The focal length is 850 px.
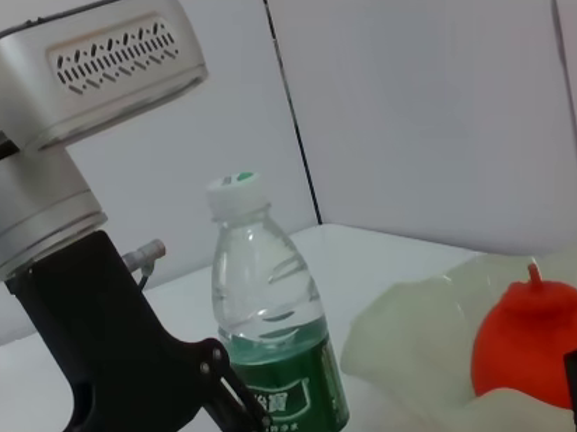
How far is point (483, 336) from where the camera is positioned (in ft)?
1.625

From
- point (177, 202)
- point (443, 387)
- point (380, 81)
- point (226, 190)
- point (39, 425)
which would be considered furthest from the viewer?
point (177, 202)

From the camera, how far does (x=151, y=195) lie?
0.937 m

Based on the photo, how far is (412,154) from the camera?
0.846 meters

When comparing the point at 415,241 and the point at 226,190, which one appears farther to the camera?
the point at 415,241

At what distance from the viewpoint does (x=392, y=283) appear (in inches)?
30.32

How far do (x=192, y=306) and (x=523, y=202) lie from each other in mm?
330

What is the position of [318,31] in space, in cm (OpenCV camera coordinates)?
(3.2, -19.6, 90.6)

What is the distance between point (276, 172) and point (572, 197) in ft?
1.293

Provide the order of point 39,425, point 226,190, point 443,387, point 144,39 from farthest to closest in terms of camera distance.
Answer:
point 39,425, point 443,387, point 226,190, point 144,39

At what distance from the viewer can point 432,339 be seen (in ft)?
1.849

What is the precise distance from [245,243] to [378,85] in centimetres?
44.2

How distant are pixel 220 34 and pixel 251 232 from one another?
0.549 meters

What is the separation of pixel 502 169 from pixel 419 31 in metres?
0.146

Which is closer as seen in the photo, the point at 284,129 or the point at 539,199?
the point at 539,199

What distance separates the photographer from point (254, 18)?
0.967 m

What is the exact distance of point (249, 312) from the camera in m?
0.447

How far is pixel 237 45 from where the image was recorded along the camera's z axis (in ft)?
3.154

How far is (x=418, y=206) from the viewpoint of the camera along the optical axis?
86.6cm

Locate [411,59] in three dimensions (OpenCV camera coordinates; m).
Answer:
(0.114, -0.146, 0.800)

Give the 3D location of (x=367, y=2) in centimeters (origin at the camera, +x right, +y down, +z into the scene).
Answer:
(7.5, -20.6, 82.4)

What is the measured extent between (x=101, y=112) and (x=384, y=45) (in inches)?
21.91

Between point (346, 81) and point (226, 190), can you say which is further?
point (346, 81)
